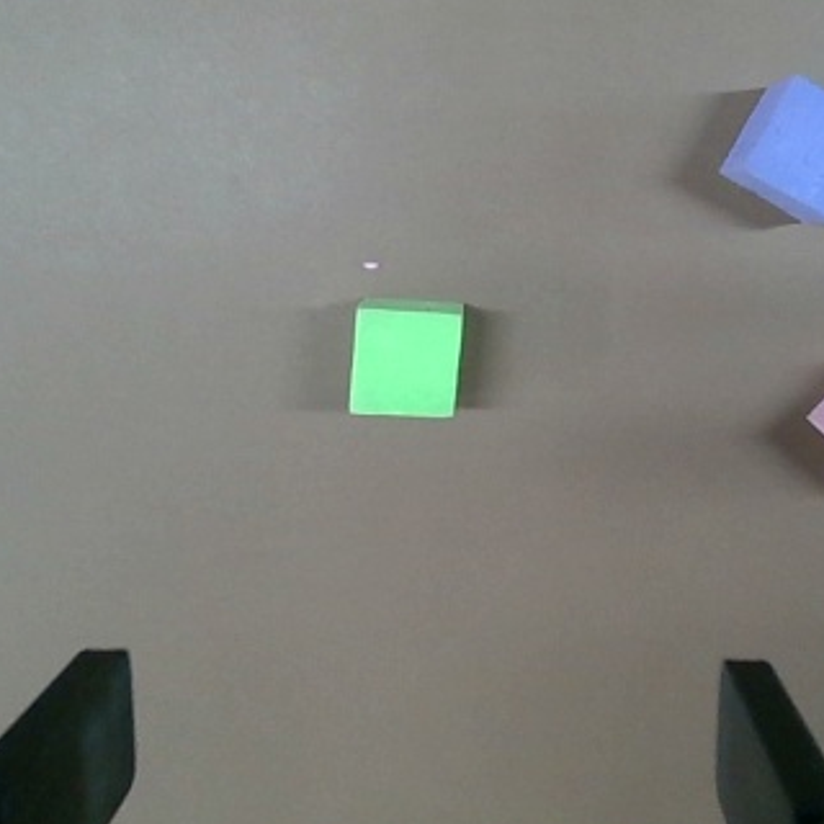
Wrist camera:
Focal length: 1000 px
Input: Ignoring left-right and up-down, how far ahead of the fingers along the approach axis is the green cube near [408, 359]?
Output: 40.0 centimetres
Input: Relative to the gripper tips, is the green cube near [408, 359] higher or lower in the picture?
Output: Higher
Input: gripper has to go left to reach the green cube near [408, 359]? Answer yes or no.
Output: Yes
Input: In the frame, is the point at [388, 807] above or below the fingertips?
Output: Below
